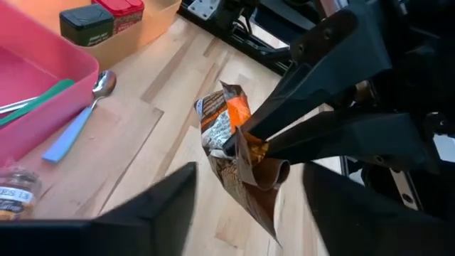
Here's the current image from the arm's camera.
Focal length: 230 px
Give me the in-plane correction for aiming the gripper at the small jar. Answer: Left by 7.6 inches / down by 2.1 inches.
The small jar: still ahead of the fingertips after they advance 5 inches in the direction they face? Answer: No.
